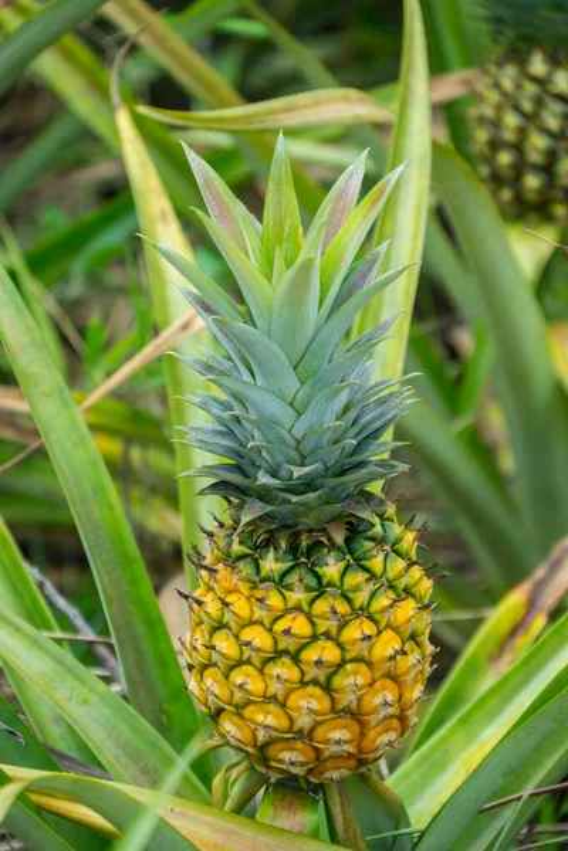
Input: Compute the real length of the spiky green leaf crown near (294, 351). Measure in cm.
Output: 18.5 cm
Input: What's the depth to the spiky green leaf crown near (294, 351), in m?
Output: 0.700 m
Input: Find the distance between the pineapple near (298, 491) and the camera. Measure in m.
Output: 0.712 m
